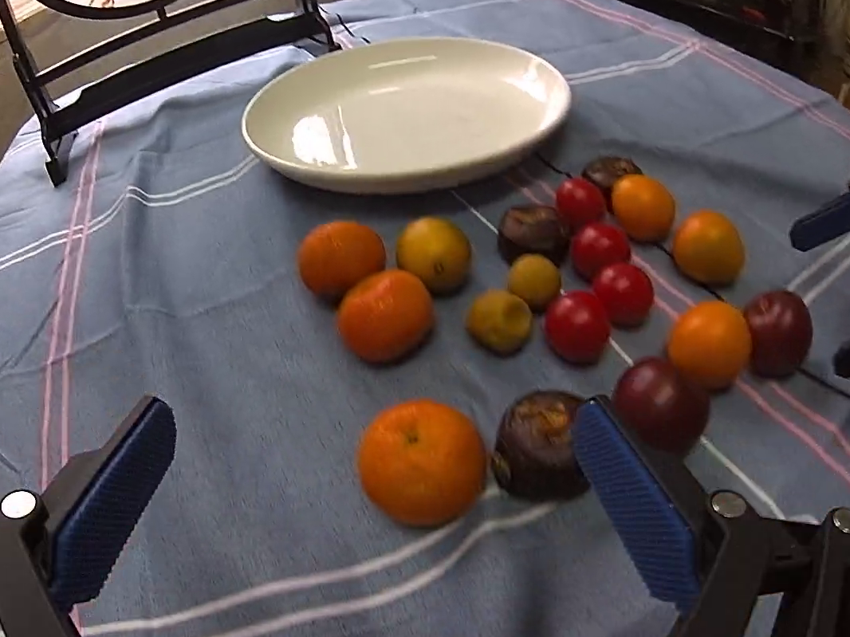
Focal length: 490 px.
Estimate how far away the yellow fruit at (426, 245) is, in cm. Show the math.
Physical size ≈ 3.8 cm
Edge pixels: (404, 228), (467, 276)
Size in pixels = √((467 − 404)² + (276 − 228)²) = 79 px
Depth = focal length × physical size / size in pixels = 490 × 3.8 / 79 = 23.6 cm
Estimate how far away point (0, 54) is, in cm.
89.5
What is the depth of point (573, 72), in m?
0.433
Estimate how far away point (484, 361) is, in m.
0.210
